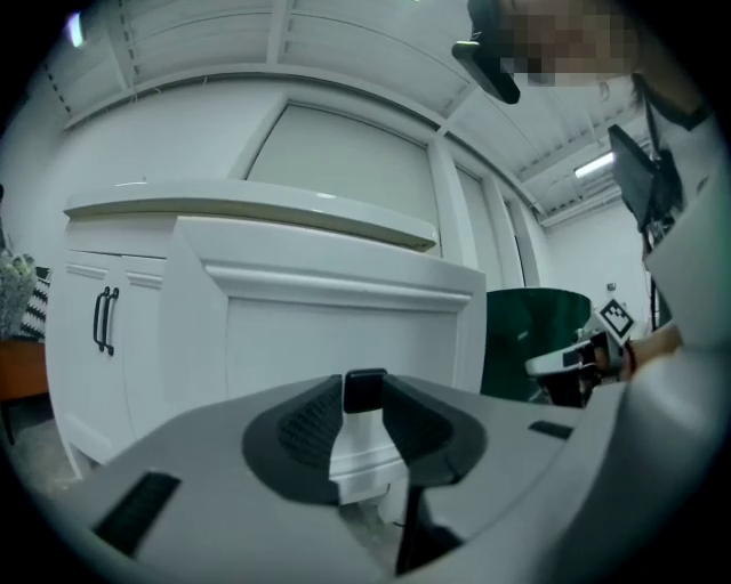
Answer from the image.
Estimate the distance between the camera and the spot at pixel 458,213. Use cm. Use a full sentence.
The camera sees the spot at pixel 458,213 at a depth of 125.6 centimeters.
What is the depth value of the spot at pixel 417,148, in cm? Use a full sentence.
Seen from the camera, the spot at pixel 417,148 lies at a depth of 152.8 centimeters.
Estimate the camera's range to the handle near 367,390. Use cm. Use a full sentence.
The estimated depth of the handle near 367,390 from the camera is 9.8 centimeters.
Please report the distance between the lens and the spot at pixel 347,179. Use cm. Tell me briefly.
The depth of the spot at pixel 347,179 is 112.1 centimeters.
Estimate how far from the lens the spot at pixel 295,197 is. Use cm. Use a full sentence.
The z-distance from the camera to the spot at pixel 295,197 is 25.8 centimeters.
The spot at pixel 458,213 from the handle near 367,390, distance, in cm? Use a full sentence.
The segment joining the spot at pixel 458,213 and the handle near 367,390 has a length of 157.1 centimeters.
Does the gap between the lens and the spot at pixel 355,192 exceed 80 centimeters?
yes
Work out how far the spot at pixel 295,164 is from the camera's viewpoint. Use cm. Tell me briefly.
The depth of the spot at pixel 295,164 is 99.3 centimeters.
